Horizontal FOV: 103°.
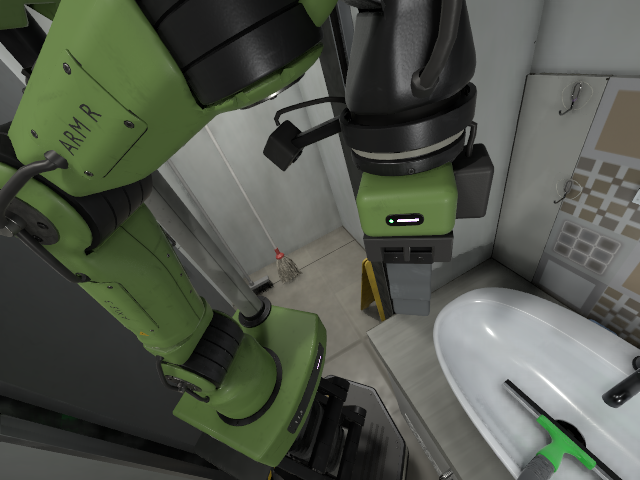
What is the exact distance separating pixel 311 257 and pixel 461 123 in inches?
83.05

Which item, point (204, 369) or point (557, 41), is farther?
point (557, 41)

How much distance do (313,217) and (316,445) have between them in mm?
1742

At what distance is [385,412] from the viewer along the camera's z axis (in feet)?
3.44

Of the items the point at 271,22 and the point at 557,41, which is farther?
the point at 557,41

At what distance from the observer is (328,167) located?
1.92 m

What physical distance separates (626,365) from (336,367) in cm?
125.4

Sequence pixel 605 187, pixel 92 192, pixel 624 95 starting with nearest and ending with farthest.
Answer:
pixel 92 192 < pixel 624 95 < pixel 605 187

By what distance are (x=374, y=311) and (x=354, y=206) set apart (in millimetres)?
724

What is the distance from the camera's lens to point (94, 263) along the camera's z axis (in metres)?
0.21

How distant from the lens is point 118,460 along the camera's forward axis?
60.3 cm

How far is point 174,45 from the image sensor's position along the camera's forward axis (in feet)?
0.32

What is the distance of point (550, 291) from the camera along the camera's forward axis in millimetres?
652

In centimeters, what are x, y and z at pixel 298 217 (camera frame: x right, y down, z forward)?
(-18.2, -19.0, 216.9)

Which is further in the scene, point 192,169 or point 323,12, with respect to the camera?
point 192,169

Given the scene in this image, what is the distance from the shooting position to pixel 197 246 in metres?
0.48

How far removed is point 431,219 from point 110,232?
0.760 feet

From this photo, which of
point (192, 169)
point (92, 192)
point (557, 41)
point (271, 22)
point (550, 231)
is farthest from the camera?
point (192, 169)

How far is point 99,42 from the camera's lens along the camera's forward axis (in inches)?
3.86

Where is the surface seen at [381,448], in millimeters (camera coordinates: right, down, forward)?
(233, 790, 971)

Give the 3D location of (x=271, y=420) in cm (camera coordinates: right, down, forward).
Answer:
(-8.8, 32.8, 46.6)

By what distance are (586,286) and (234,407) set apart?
0.76 m

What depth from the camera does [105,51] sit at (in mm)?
100
